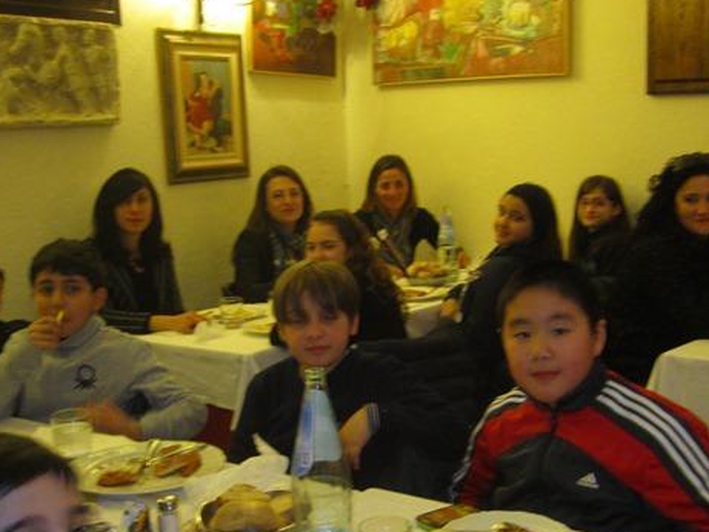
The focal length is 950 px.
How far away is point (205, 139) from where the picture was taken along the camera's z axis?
568cm

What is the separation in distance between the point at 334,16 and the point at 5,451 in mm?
5573

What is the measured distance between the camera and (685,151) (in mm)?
5431

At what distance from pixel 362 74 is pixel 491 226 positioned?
1.45 m

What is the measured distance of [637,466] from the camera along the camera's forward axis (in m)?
1.89

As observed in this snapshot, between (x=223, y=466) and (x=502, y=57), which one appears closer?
(x=223, y=466)

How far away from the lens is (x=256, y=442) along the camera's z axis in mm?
2440

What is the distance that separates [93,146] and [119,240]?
0.54 metres

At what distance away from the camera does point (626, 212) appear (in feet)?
18.5

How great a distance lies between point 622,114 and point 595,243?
844mm

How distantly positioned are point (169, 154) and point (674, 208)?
9.40ft

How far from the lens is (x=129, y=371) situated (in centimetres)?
308

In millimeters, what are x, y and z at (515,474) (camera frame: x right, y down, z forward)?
(358, 462, 2075)

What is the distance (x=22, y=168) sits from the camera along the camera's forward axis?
15.6 feet

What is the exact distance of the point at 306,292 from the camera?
2443mm

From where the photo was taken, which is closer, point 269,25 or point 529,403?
point 529,403

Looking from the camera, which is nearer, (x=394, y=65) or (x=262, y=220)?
(x=262, y=220)

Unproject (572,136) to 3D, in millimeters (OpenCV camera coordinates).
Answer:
(1335, -790, 5864)

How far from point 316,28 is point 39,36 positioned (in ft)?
7.16

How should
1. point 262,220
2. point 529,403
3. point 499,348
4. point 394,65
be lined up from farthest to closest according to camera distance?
point 394,65
point 262,220
point 499,348
point 529,403

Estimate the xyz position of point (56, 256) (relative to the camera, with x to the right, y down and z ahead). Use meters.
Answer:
(-0.95, -0.03, 3.07)

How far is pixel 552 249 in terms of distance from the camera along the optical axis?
4774 millimetres

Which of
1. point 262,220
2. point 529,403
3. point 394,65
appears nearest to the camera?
point 529,403
